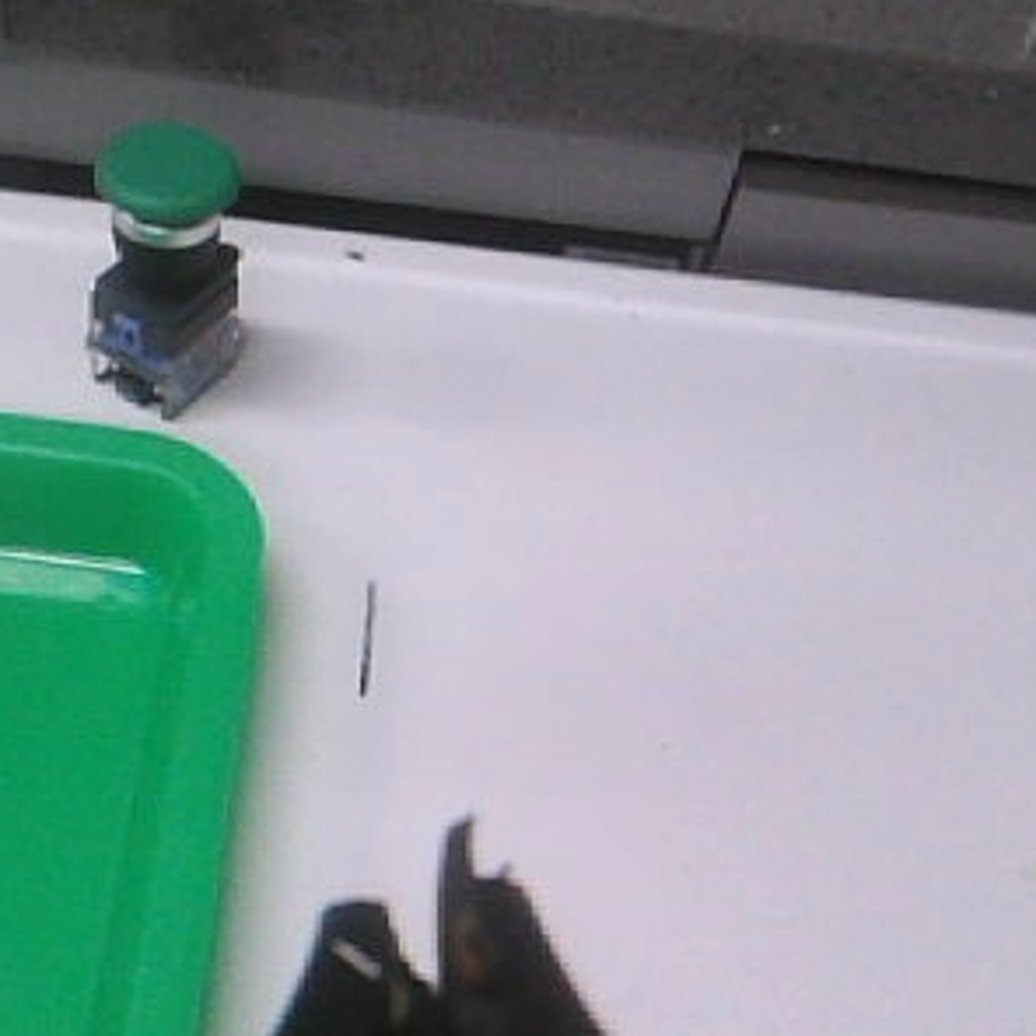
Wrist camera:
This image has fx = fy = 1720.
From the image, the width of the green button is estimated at 3.7 cm.
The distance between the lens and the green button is 44.8 cm.
